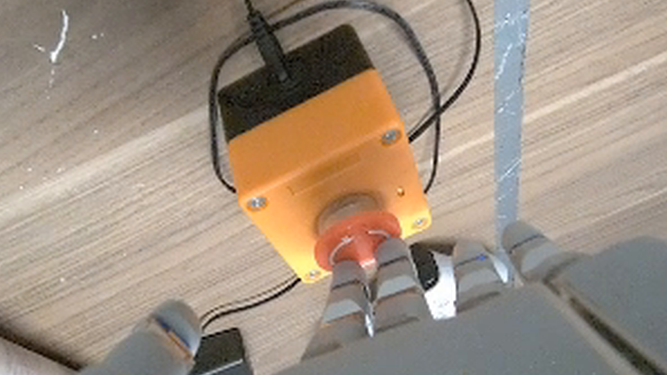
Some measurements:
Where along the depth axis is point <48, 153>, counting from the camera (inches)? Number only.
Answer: 9.0
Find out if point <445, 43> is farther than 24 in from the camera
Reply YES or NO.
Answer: NO
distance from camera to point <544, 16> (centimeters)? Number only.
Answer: 25.5
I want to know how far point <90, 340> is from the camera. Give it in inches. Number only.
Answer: 13.2
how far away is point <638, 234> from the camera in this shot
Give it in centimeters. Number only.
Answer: 46.5
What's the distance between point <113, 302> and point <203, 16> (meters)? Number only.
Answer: 0.192
